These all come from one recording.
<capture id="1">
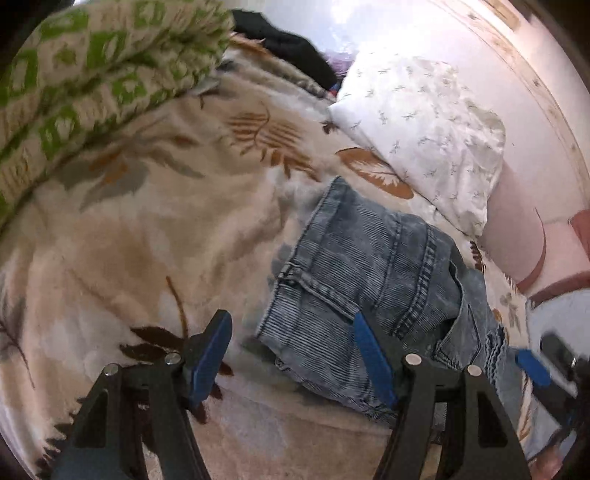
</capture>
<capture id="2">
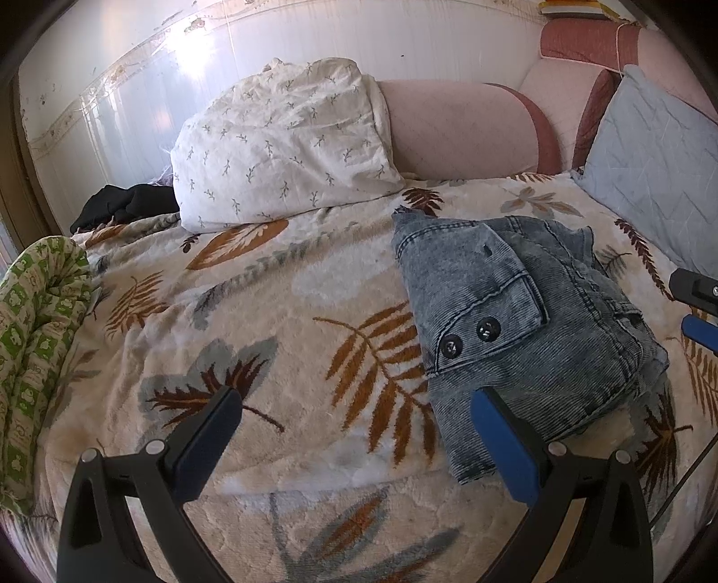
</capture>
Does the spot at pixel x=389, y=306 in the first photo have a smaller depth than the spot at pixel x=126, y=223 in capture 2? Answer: Yes.
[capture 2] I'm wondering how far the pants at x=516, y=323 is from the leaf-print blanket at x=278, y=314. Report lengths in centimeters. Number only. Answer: 20.1
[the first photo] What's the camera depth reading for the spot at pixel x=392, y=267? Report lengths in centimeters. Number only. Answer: 14.9
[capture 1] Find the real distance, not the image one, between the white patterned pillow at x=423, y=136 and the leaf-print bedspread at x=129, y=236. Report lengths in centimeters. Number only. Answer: 40.9
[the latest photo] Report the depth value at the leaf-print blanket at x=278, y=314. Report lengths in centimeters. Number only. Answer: 25.3
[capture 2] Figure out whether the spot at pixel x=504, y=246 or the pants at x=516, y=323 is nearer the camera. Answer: pants at x=516, y=323
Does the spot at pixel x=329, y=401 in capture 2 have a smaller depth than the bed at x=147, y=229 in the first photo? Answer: No.
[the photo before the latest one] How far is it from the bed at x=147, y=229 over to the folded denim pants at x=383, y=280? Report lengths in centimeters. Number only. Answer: 16.0
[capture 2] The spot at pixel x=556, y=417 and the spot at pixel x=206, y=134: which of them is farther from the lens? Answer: spot at pixel x=206, y=134
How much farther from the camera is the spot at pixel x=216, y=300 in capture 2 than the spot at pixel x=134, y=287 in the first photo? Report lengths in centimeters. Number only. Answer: 16.9
